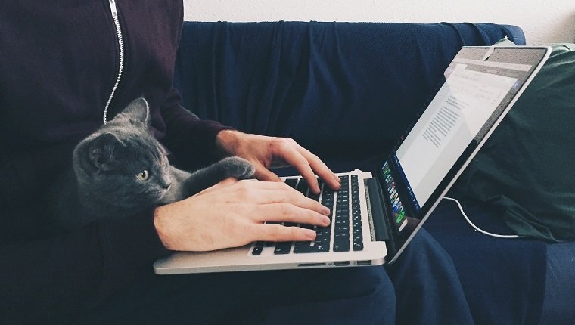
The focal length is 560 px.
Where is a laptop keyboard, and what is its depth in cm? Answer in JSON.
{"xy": [338, 217], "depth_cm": 51.0}
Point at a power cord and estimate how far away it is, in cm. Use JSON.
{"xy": [477, 227], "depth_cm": 64.3}
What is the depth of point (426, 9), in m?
0.90
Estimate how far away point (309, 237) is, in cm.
45.3
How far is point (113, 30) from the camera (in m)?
0.52
